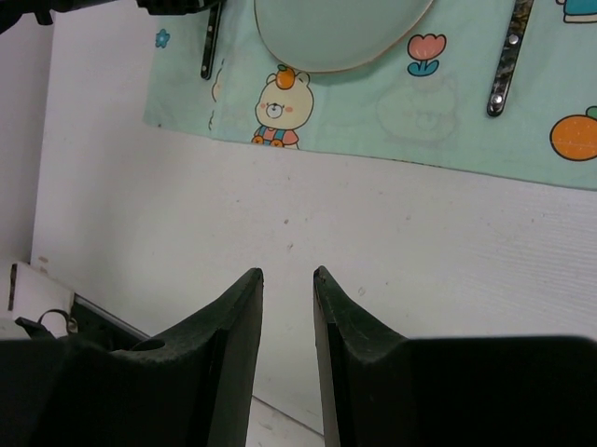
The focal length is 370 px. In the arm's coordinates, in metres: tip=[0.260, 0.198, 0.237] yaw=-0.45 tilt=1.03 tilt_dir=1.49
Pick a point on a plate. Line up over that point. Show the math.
Plate: pixel (318, 36)
Spot straight below the gripper: (416, 257)
Error right in the image ≈ -0.084 m
Error up in the image ≈ 0.220 m
Image right, in the arm's axes = (cos(yaw), sin(yaw)) = (cos(-0.45), sin(-0.45)) = (0.900, -0.435)
Image up, in the arm's axes = (-sin(yaw), cos(yaw)) = (0.435, 0.900)
Move = error right × image right + error up × image up = -0.084 × (0.900, -0.435) + 0.220 × (0.435, 0.900) = (0.020, 0.235) m
Target = tip + move = (0.260, 0.198) + (0.020, 0.235) = (0.280, 0.433) m
Length of the move = √(0.020² + 0.235²) = 0.236 m
Lined up already (within 0.02 m)? 0.236 ≥ 0.02, so no
